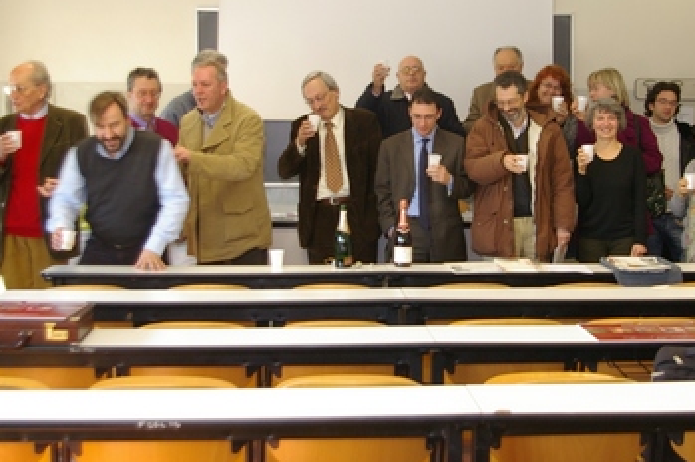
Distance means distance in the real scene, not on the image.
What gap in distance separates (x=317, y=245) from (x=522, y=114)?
140 cm

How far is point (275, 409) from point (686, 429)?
102 cm

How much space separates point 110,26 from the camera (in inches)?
293

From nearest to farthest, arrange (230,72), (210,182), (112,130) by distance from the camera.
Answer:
(112,130), (210,182), (230,72)

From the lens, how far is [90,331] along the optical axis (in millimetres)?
3243

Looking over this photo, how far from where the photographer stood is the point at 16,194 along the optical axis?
4.98m

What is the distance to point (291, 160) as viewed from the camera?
17.4 ft

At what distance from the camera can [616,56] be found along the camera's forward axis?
298 inches

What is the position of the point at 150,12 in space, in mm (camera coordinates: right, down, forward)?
(-1548, -1719, 7432)

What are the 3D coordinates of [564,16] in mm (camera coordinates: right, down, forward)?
(1786, -1762, 7531)

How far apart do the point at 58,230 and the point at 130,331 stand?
3.88 feet

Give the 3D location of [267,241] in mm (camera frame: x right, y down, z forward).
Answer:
(-418, 54, 5045)

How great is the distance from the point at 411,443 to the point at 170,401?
2.01ft

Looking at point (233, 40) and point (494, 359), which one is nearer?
point (494, 359)

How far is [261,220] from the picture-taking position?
5019 millimetres

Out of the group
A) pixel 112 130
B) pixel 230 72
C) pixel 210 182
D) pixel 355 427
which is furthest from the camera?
pixel 230 72

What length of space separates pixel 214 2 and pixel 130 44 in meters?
0.73

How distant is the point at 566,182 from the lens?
4.94 meters

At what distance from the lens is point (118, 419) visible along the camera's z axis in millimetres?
2299

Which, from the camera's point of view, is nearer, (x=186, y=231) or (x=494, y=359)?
(x=494, y=359)

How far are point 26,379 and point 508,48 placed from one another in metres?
4.33

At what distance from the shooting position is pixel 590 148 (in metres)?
4.96

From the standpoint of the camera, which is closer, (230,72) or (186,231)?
(186,231)
